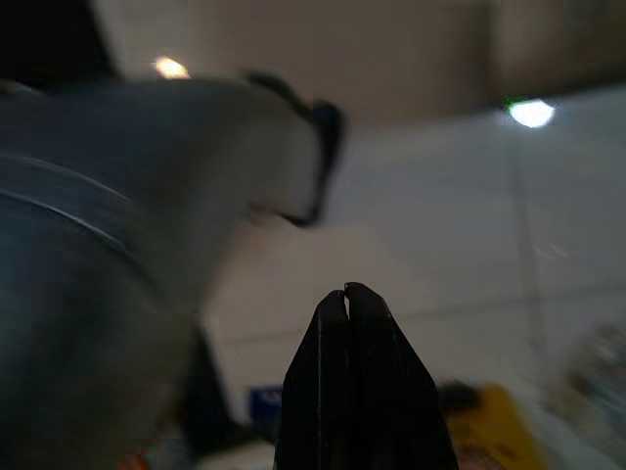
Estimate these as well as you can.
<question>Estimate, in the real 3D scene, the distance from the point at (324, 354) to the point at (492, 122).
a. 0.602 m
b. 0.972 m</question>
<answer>a</answer>
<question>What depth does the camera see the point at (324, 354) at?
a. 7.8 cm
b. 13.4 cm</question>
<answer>a</answer>
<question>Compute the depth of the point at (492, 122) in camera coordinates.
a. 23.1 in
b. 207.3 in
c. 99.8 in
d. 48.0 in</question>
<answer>a</answer>
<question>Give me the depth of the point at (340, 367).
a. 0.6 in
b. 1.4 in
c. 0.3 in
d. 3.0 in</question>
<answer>d</answer>
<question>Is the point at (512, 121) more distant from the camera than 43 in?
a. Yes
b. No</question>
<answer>b</answer>
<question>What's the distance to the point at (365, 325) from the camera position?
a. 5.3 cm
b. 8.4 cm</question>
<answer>b</answer>
